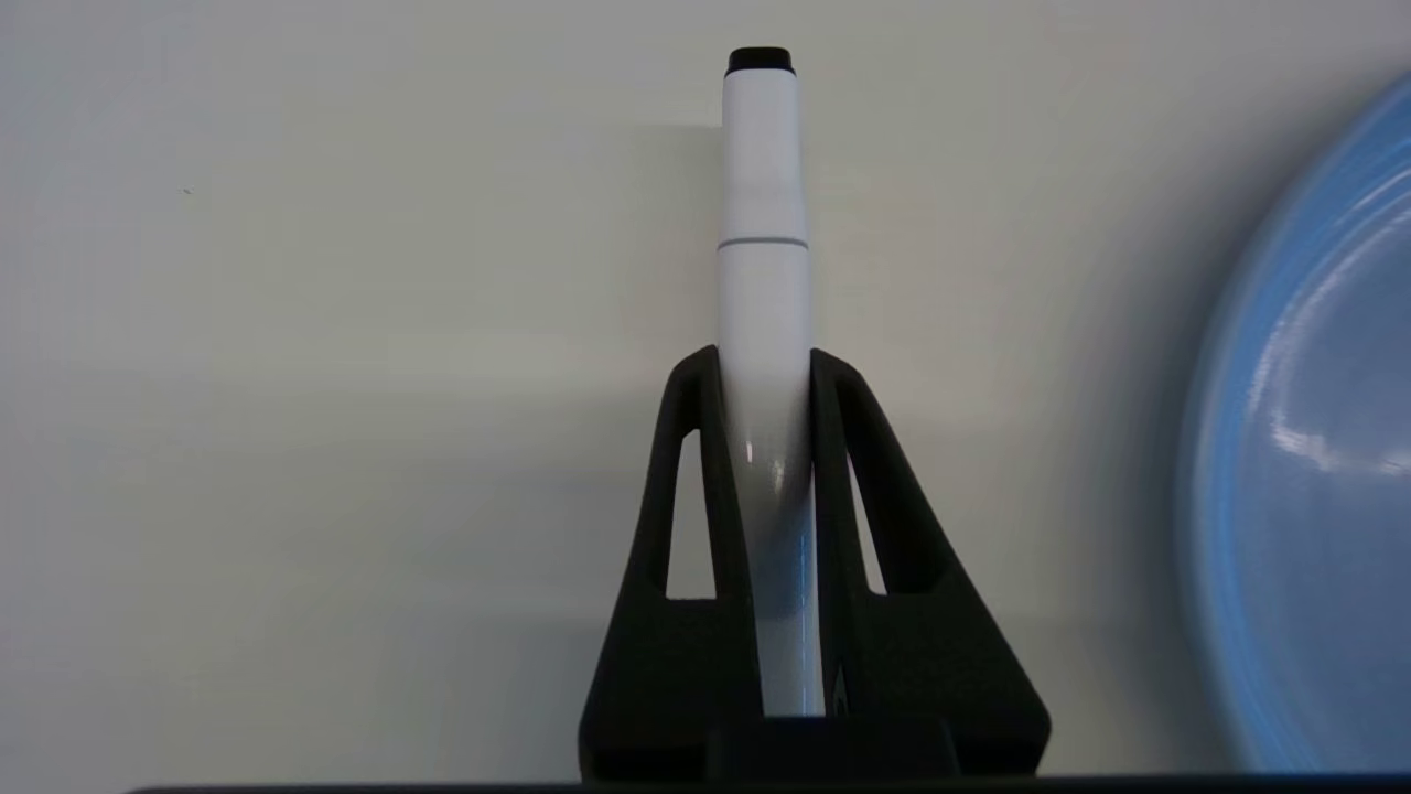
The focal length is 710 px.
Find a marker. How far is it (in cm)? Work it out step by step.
Position in the image: (766, 323)
Edge pixels: (724, 382), (808, 380)
Size in pixels = √((808 - 724)² + (382 - 380)²) = 84 px
True size ≈ 1.3 cm
Distance = focal length · true size / size in pixels = 710 · 1.3 / 84 = 11.0 cm
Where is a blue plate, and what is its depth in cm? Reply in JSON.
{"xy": [1295, 455], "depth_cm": 14.2}
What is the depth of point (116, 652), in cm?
14.9
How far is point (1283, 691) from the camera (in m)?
0.14
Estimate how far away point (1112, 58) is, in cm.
15.5
